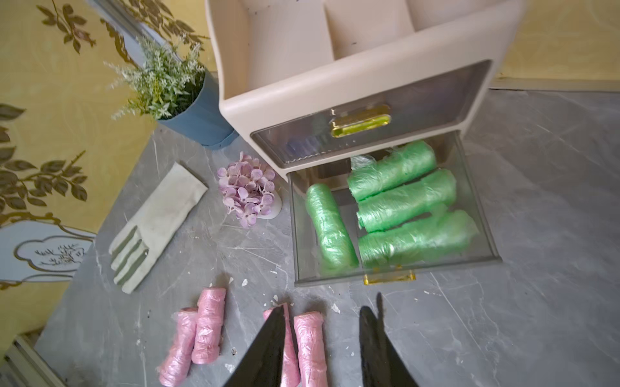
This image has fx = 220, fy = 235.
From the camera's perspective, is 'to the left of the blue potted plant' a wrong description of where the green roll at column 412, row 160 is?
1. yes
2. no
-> 1. yes
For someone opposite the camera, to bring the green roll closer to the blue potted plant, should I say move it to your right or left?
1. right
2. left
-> 1. right
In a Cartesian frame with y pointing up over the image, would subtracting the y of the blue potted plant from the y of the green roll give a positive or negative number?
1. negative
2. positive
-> 1. negative
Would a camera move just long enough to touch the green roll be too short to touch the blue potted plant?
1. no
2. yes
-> 2. yes
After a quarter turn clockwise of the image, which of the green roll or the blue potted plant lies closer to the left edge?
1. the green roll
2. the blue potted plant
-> 1. the green roll
